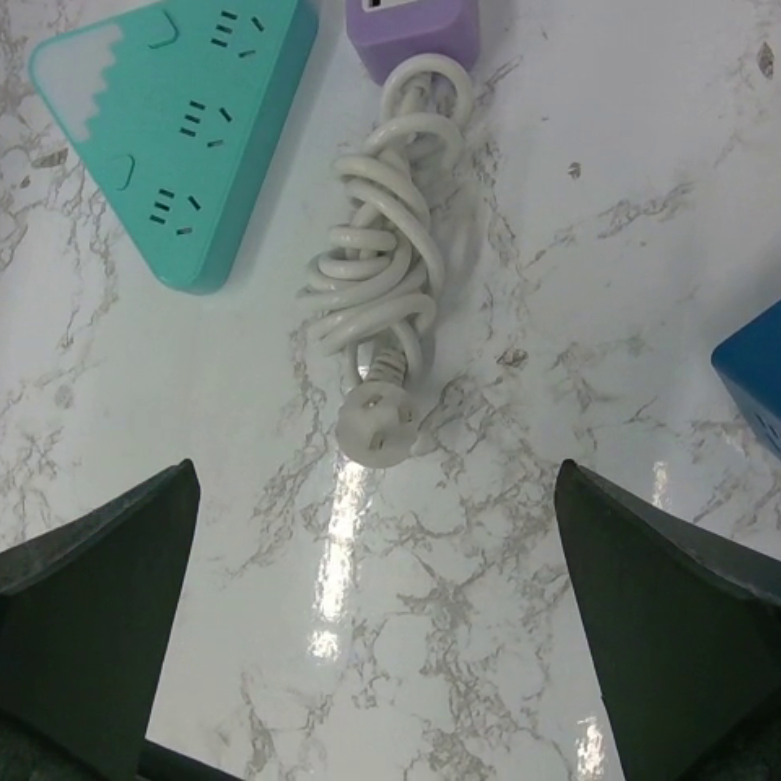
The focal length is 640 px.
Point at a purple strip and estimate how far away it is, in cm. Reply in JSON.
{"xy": [414, 23], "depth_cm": 24.9}
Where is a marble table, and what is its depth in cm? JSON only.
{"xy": [632, 179], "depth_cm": 26.1}
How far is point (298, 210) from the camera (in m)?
0.31
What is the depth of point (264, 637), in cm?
31.1
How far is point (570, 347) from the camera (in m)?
0.27
